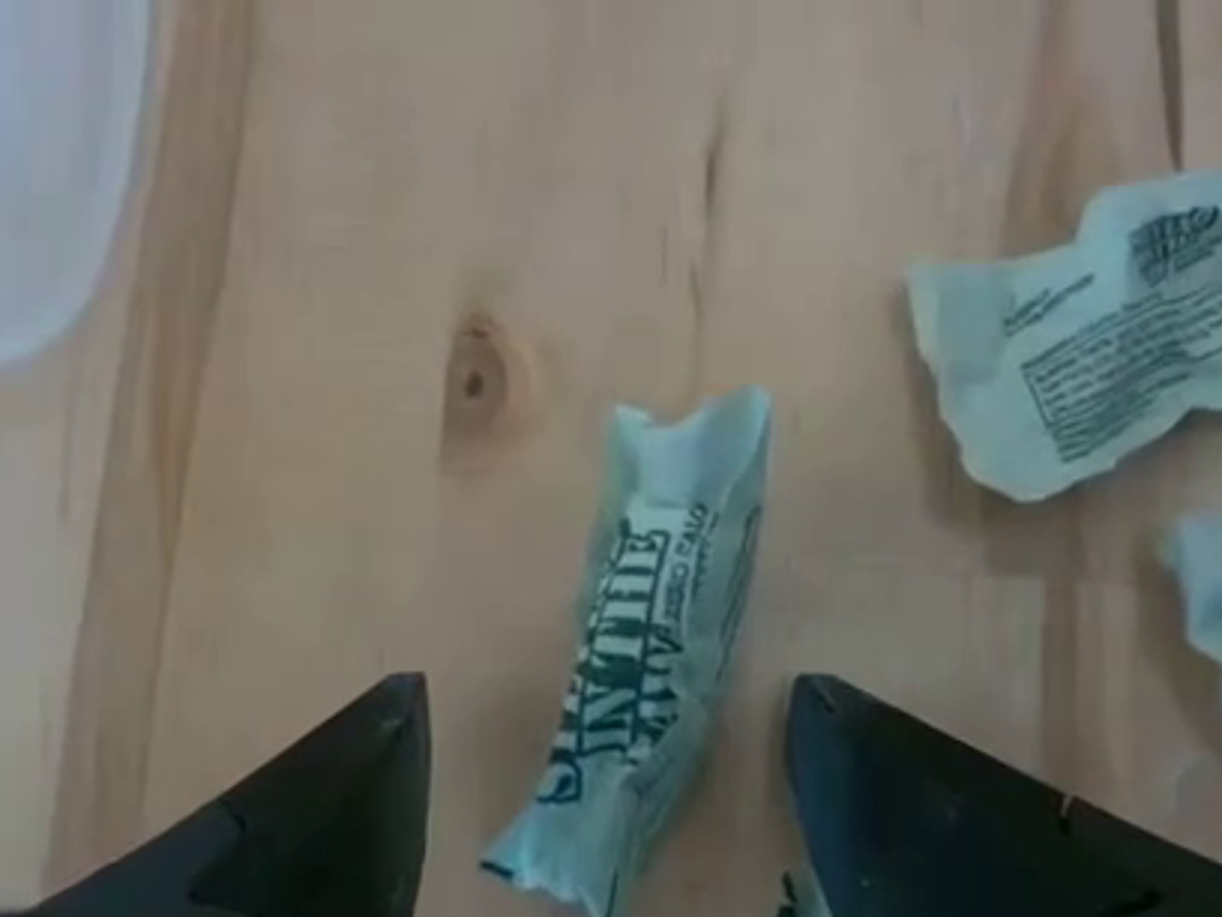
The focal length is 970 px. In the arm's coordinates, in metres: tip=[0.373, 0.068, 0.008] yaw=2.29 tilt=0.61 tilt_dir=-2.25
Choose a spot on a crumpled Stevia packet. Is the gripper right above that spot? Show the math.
Crumpled Stevia packet: at (645, 651)
Where the gripper would land: (616, 718)
Offset right in the picture ≈ 0.003 m
Offset up in the picture ≈ 0.007 m
Picture right, in the arm's axes = (cos(yaw), sin(yaw)) = (cos(2.29), sin(2.29)) = (-0.659, 0.752)
Picture up, in the arm's axes = (-sin(yaw), cos(yaw)) = (-0.752, -0.659)
Move = offset right × picture right + offset up × picture up = 0.003 × (-0.659, 0.752) + 0.007 × (-0.752, -0.659) = (-0.007, -0.002) m
Target = tip + move = (0.373, 0.068) + (-0.007, -0.002) = (0.366, 0.066) m
Length of the move = √((-0.007)² + (-0.002)²) = 0.007 m
Lined up (within 0.02 m)? 0.007 < 0.02, so yes
